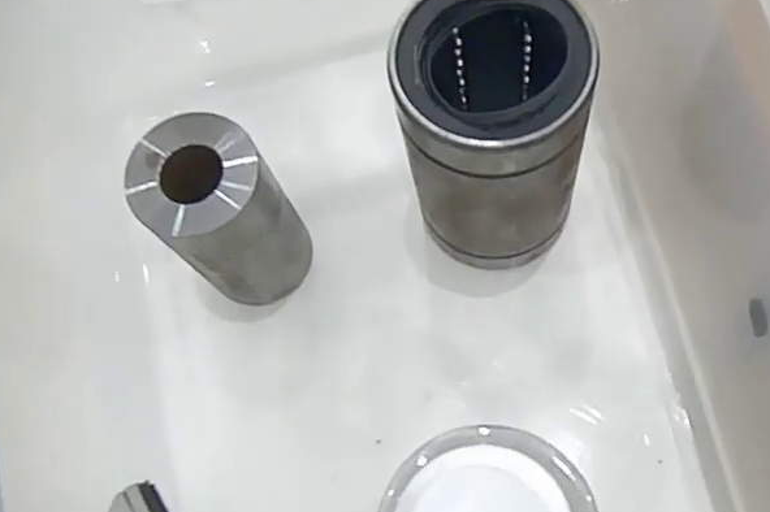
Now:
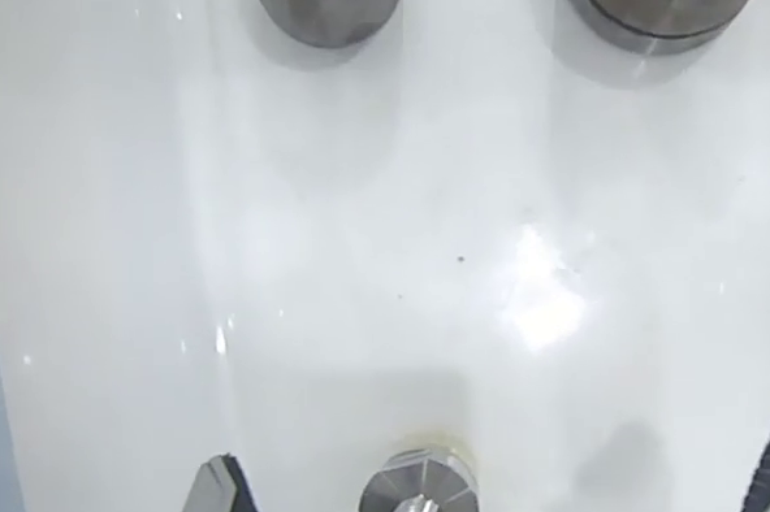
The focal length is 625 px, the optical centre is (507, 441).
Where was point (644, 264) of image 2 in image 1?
[526, 422]
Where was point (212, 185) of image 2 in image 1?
[181, 416]
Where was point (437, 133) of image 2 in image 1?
[349, 351]
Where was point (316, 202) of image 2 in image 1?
[261, 416]
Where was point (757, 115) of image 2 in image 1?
[595, 295]
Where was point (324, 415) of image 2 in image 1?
out of view
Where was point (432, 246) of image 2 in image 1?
[354, 436]
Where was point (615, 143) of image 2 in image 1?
[488, 335]
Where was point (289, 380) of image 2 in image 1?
out of view
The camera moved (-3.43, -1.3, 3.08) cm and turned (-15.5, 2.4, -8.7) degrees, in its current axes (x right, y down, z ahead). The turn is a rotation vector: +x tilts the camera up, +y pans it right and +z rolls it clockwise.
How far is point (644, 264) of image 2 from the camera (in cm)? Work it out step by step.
Match in image 1: (526, 422)
Lens distortion: small
Without the rotation = (526, 422) rotated by (15.5, -2.4, 8.7) degrees = (516, 249)
Shift in x = 516 - 644 = -128 px
Pixels from centre = 516 - 507 = 9 px
Depth = (focal length * move right - pixels from centre * move ahead) / shift = (625 * (-3.43) - 9 * 3.08) / (-128) = (-2143.75 - 27.72) / (-128) = -2171.47 / (-128) = 17.0 cm
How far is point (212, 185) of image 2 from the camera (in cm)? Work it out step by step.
Match in image 1: (181, 416)
Lens distortion: small
Without the rotation = (181, 416) rotated by (15.5, -2.4, 8.7) degrees = (147, 181)
Shift in x = 147 - 212 = -65 px
Pixels from centre = 147 - 507 = -360 px
Depth = (focal length * move right - pixels from centre * move ahead) / shift = (625 * (-3.43) - (-360) * 3.08) / (-65) = (-2143.75 - (-1108.8)) / (-65) = -1034.95 / (-65) = 15.9 cm
